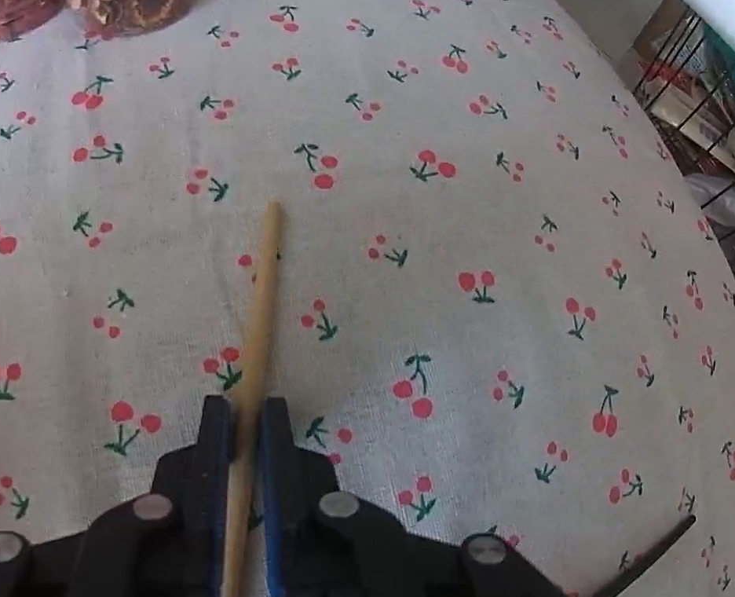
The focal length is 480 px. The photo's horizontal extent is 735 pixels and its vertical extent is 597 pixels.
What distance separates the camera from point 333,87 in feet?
0.548

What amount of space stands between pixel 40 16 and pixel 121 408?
0.553 feet

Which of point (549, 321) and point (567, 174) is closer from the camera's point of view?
point (549, 321)

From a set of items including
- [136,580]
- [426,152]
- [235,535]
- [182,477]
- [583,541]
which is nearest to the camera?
[136,580]

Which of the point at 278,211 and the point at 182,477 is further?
the point at 278,211

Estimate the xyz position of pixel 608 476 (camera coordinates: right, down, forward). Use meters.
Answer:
(0.087, 0.059, 0.144)

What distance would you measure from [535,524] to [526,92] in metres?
0.171

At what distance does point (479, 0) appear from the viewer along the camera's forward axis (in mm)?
216

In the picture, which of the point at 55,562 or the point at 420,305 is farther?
the point at 420,305

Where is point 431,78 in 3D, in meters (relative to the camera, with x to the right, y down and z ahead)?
(0.030, -0.088, 0.182)

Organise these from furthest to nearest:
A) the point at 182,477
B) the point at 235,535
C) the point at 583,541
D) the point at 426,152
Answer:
the point at 426,152
the point at 583,541
the point at 235,535
the point at 182,477

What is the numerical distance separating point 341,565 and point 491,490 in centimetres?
7.4

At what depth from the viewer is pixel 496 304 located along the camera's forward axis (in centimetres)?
15.3

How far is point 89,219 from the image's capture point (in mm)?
127

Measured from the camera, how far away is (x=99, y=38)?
15.1cm

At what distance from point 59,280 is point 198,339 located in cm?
4.6

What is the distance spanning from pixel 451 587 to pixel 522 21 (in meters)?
0.253

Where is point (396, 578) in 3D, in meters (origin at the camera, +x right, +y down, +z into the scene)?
(0.007, 0.042, 0.065)

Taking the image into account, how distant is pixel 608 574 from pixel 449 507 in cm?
7.3

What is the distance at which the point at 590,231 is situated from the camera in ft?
0.579

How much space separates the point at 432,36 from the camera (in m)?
0.193

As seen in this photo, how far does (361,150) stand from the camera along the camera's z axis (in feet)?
0.525

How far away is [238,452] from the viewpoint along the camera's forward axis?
11.8 cm
